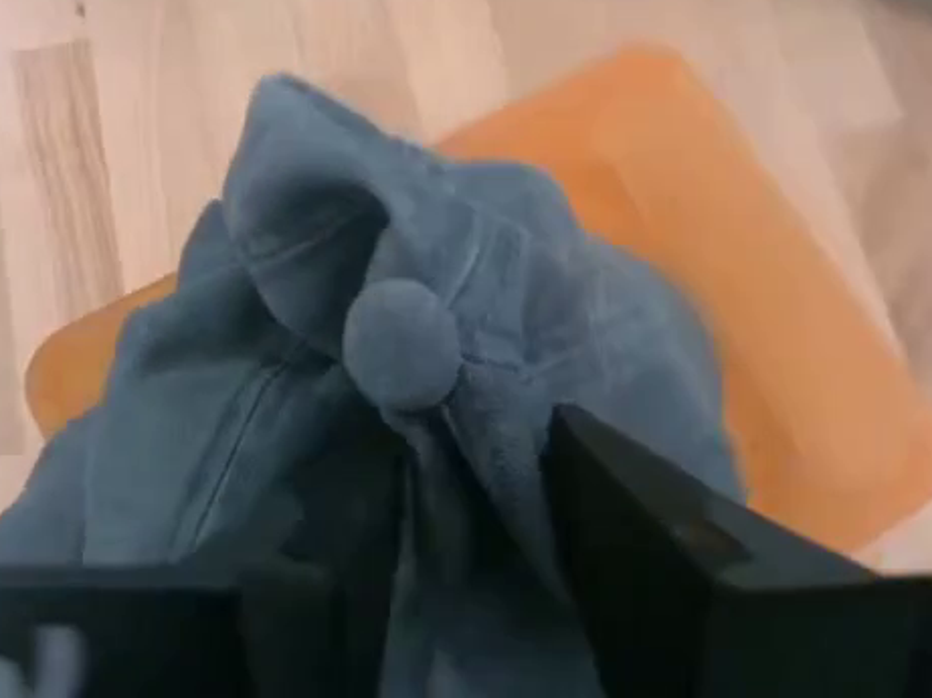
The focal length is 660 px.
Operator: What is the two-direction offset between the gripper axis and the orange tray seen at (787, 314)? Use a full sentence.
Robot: To line the gripper up with the orange tray seen at (787, 314) in its own frame, it should move 15.7 centimetres to the right and 4.3 centimetres down.
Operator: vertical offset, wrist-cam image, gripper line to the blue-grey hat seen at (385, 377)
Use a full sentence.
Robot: Relative to where the jaws point in the wrist view, the blue-grey hat seen at (385, 377) is 1.9 centimetres up.
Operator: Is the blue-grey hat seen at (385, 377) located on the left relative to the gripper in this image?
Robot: yes
